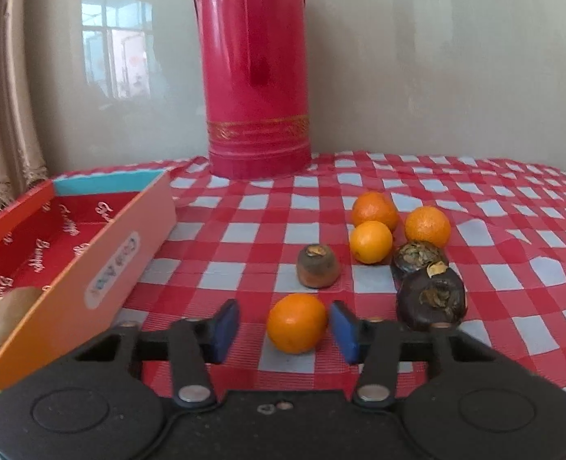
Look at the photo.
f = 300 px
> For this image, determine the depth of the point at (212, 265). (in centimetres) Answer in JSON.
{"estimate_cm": 23.3}
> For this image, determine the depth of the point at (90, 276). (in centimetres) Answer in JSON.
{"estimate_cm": 15.2}
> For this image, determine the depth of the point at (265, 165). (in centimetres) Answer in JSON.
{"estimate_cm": 38.0}
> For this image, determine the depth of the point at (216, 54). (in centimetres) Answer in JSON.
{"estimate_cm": 32.3}
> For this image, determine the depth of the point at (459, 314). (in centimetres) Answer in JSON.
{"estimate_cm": 14.6}
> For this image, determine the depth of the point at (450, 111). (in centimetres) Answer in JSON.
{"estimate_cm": 44.7}
